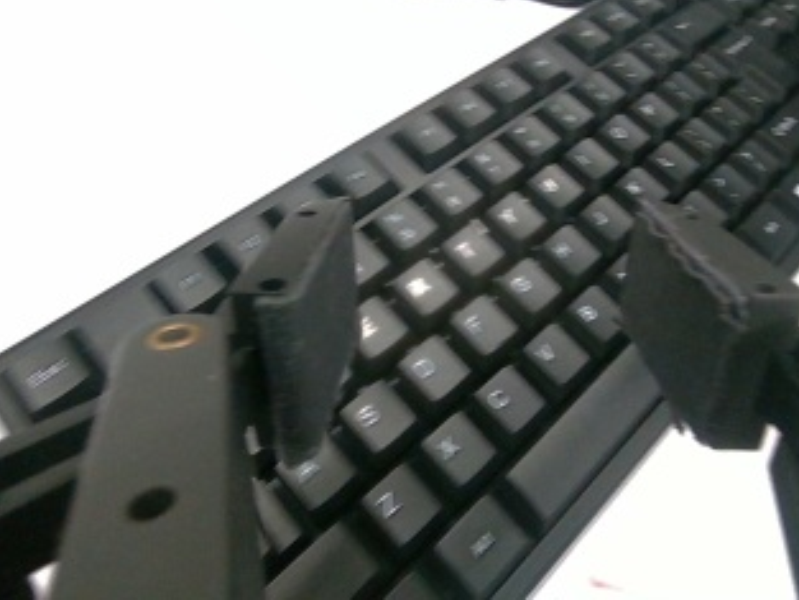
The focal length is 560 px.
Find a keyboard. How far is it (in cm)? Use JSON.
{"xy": [662, 100], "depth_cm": 20.3}
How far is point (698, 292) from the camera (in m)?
0.086
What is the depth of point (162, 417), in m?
0.062
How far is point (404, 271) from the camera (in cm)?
16.0
